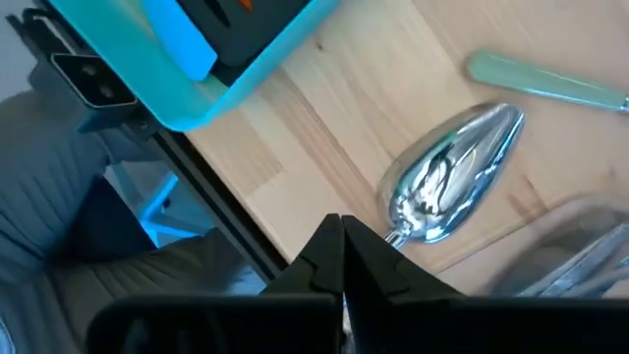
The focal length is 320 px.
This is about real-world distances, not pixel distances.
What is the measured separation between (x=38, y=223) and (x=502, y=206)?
0.747 metres

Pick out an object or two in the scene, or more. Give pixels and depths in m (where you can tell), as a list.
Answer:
- silver scoop (454, 172): 0.219 m
- pale green spatula (545, 81): 0.203 m
- clear container (580, 245)

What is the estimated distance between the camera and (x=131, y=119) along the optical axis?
0.795 ft

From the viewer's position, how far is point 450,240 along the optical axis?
0.242 m

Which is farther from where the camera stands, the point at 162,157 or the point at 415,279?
the point at 162,157

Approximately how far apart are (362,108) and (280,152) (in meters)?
0.070

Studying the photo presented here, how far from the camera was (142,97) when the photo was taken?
18.3 cm

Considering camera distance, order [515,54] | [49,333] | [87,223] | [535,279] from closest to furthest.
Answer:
[515,54]
[535,279]
[49,333]
[87,223]

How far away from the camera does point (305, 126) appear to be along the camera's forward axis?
0.238 meters

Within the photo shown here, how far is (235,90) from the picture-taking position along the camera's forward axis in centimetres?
18.9

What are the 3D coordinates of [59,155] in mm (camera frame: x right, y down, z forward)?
(-468, -37, 583)

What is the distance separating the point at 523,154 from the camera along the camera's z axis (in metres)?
0.219

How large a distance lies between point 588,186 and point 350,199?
16.5 centimetres

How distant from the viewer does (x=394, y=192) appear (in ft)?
0.763

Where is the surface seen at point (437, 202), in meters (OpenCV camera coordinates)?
(0.086, 0.018, 0.220)

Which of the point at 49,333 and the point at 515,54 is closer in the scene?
the point at 515,54

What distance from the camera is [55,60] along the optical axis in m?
0.197

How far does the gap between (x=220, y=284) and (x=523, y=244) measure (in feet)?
1.769
